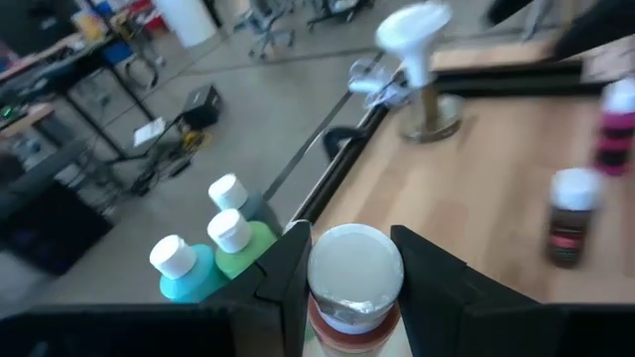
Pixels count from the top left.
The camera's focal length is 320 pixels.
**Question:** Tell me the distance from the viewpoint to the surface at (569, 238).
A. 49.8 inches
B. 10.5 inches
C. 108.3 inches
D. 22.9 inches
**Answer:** B

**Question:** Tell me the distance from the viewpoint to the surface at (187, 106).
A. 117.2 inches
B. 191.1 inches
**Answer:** A

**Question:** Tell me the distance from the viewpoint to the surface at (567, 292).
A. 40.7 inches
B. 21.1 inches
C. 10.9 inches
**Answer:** C

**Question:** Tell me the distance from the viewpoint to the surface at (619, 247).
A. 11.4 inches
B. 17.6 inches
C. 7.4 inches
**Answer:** A

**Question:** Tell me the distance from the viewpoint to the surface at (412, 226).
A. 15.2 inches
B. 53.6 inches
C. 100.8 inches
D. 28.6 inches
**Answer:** A

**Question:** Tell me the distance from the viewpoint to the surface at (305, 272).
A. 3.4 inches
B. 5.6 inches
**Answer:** A

